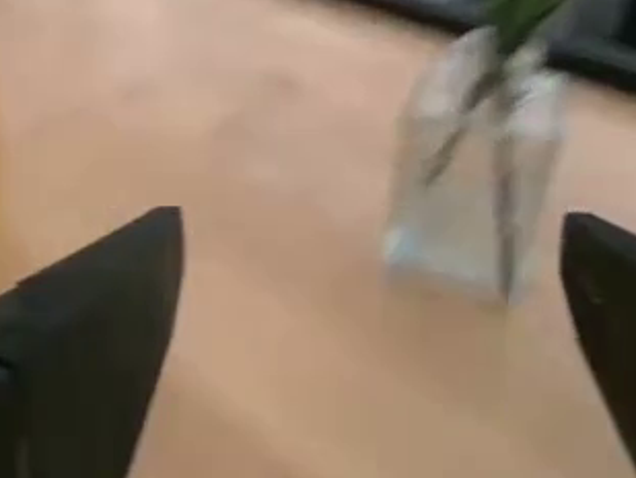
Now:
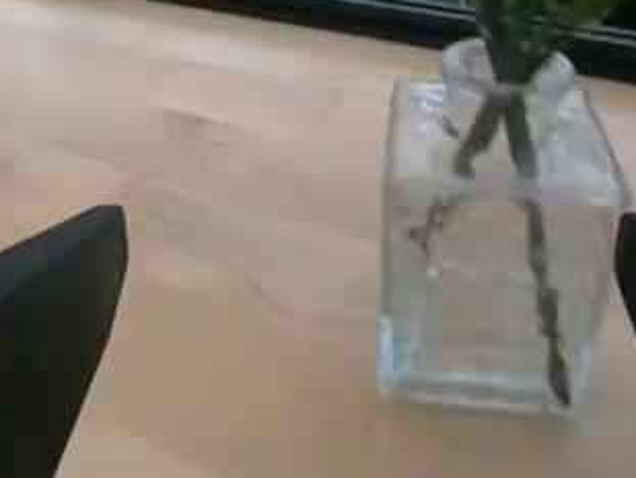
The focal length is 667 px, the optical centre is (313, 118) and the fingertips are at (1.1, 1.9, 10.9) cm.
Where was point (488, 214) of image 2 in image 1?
[468, 144]
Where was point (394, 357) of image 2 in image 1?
[395, 246]
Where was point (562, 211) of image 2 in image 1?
[517, 148]
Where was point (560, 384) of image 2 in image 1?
[505, 280]
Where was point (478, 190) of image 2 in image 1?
[464, 133]
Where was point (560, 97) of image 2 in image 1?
[535, 73]
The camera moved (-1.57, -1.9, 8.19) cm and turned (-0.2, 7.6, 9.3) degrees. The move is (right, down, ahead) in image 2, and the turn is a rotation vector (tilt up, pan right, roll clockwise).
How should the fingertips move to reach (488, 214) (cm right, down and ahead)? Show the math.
In image 1: (468, 144)
Lens distortion: small
Corrected for the turn = (468, 144) rotated by (0.2, -7.6, -9.3) degrees = (379, 123)
Shift in x = 379 - 488 = -109 px
Pixels from centre = 379 - 313 = 66 px
Depth = (focal length * move right - pixels from centre * move ahead) / shift = (667 * (-1.57) - 66 * 8.19) / (-109) = (-1047.19 - 540.54) / (-109) = -1587.73 / (-109) = 14.6 cm
Right of the camera = (x - centre x) * depth / focal length = (488 - 313) * 14.6 / 667 = 3.8 cm
Down from the camera = (y - centre y) * depth / focal length = (214 - 118) * 14.6 / 667 = 2.1 cm
From the fingertips = (right, down, depth) - fingertips = (3.8, 2.1, 14.6) - (1.1, 1.9, 10.9) = (2.7, 0.2, 3.7) cm
Would the fingertips close on that exact spot? no
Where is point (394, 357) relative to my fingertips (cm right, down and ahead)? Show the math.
In image 1: (395, 246)
Lens distortion: small
Corrected for the turn = (395, 246) rotated by (0.2, -7.6, -9.3) degrees = (326, 235)
Shift in y = 235 - 357 = -122 px
Pixels from centre = 235 - 118 = 117 px
Depth = (focal length * move down - pixels from centre * move ahead) / shift = (667 * (-1.9) - 117 * 8.19) / (-122) = (-1267.3 - 958.23) / (-122) = -2225.53 / (-122) = 18.2 cm
Right of the camera = (x - centre x) * depth / focal length = (394 - 313) * 18.2 / 667 = 2.2 cm
Down from the camera = (y - centre y) * depth / focal length = (357 - 118) * 18.2 / 667 = 6.5 cm
From the fingertips = (right, down, depth) - fingertips = (2.2, 6.5, 18.2) - (1.1, 1.9, 10.9) = (1.1, 4.6, 7.3) cm
Would the fingertips close on that exact spot? no
